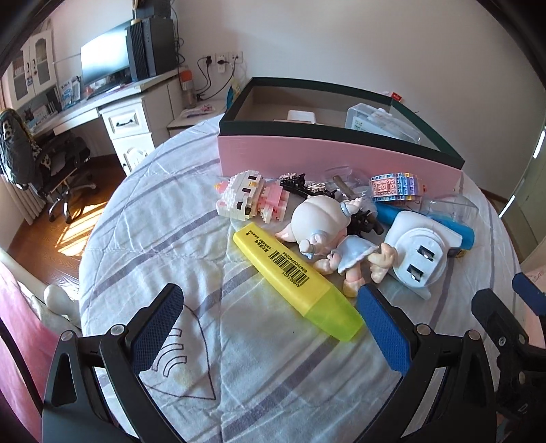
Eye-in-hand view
At what distance from the camera does pixel 144,259 appear?

13.5 centimeters

Is the distance from the camera to pixel 88,194 greater than the distance to pixel 162,87? (yes/no)

yes

From the camera, how far is pixel 260,226?

16.0 centimeters

Pixel 401,84 vs pixel 118,170: is the first one farther from the camera? (yes/no)

no

Please estimate how far pixel 118,170 lies from pixel 162,87.

99.3 centimeters

depth from camera for pixel 152,99

77.5 centimeters

